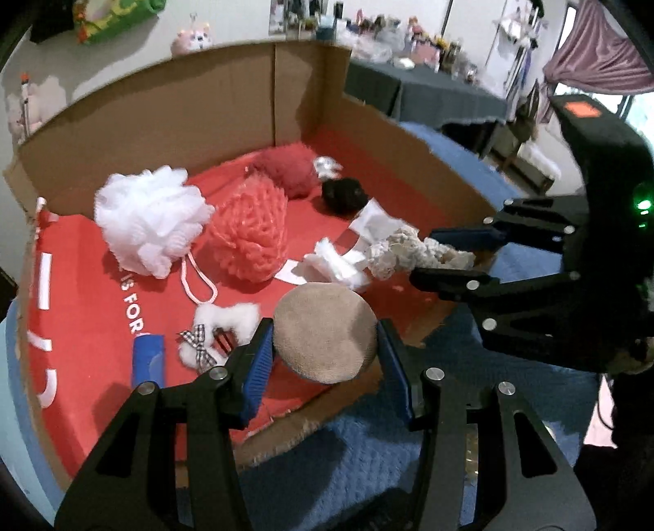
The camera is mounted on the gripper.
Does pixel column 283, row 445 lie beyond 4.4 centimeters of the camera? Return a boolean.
True
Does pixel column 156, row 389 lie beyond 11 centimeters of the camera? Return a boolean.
False
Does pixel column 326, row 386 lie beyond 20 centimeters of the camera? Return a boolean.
False
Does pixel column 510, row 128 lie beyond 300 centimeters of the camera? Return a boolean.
False
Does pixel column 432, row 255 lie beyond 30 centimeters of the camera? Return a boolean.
False
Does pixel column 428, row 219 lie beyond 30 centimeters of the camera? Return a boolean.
False
